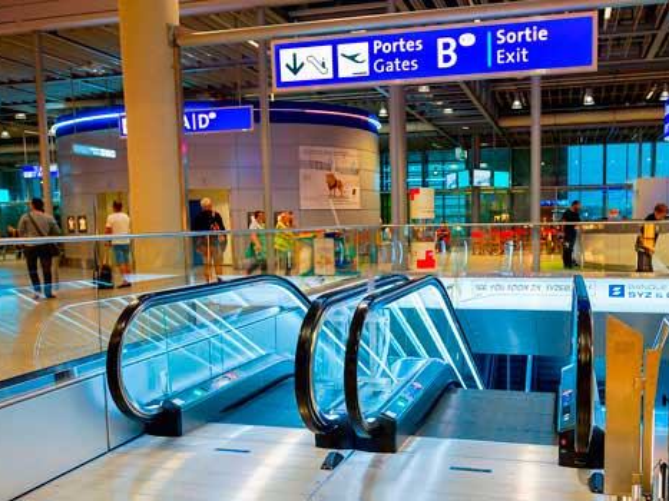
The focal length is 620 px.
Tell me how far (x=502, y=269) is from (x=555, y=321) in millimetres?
1307

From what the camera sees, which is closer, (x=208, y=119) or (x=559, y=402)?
(x=559, y=402)

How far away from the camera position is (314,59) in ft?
21.6

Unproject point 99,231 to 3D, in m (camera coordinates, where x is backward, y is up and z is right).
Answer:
(-16.03, 0.49, -5.97)

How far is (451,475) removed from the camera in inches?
136

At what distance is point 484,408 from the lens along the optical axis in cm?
542

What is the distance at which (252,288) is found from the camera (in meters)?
6.07

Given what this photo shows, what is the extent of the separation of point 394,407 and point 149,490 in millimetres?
1737

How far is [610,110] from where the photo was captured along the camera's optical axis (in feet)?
72.5

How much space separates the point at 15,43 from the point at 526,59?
1194 cm

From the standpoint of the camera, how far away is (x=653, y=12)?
12.3 m

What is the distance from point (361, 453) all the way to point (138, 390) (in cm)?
165

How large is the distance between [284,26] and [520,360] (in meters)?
12.0

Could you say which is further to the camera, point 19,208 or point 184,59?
point 19,208

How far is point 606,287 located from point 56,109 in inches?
772

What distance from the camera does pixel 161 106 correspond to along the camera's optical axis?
6.96m

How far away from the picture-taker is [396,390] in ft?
15.6

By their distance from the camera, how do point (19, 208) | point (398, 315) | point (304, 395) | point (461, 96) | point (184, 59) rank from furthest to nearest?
point (19, 208) > point (461, 96) > point (184, 59) > point (398, 315) > point (304, 395)

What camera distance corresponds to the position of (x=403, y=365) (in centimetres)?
563

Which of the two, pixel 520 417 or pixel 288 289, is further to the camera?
pixel 288 289

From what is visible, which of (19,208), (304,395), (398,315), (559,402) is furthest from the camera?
(19,208)

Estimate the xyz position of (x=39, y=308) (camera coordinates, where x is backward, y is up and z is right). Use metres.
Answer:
(-4.72, -0.43, -2.20)

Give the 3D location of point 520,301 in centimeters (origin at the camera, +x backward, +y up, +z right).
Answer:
(-1071, -89, 325)
